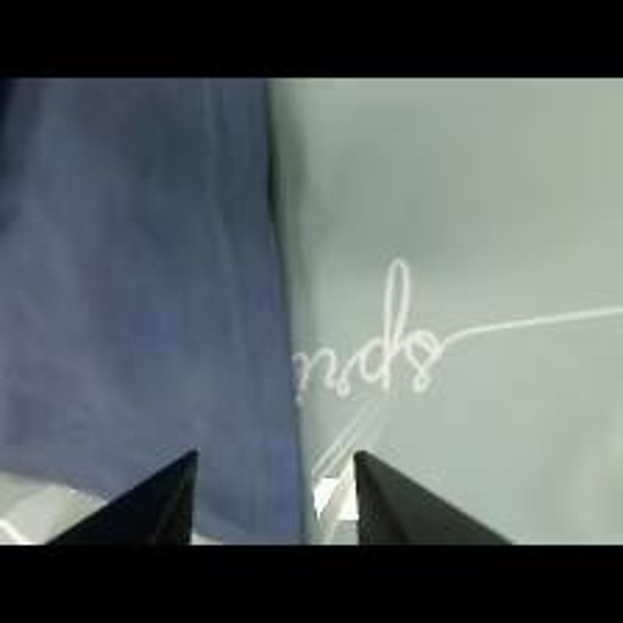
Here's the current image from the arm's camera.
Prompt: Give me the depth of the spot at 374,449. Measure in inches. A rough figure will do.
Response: 10 inches.

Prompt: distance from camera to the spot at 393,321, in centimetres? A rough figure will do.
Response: 23 centimetres.

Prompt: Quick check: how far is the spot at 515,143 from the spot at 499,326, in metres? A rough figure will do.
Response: 0.06 metres.

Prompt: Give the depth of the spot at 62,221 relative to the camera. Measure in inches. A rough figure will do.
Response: 11 inches.

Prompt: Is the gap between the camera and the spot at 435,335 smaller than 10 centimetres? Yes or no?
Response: No.

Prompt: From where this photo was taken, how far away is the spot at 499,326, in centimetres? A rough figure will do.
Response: 21 centimetres.

